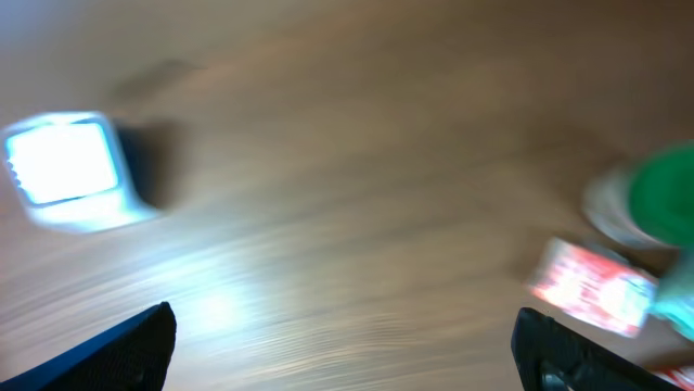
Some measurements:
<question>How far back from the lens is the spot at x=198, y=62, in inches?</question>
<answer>17.3 inches</answer>
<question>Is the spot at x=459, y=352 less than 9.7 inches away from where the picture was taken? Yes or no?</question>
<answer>no</answer>
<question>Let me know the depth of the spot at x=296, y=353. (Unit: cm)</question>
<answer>35.8 centimeters</answer>
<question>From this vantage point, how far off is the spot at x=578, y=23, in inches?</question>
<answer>13.5 inches</answer>
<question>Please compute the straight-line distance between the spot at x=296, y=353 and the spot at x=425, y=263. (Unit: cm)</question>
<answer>16.0 centimeters</answer>
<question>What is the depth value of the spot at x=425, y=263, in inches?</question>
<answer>13.5 inches</answer>
